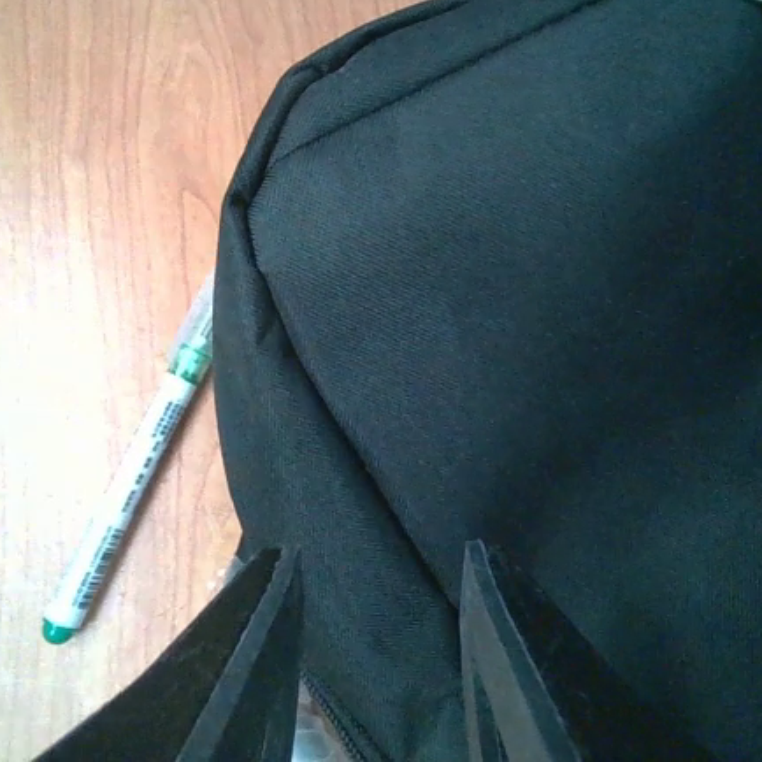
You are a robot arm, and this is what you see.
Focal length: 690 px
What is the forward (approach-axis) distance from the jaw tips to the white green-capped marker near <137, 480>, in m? 0.111
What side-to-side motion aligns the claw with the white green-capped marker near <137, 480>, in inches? left 3.2
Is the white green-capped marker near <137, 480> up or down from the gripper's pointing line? down
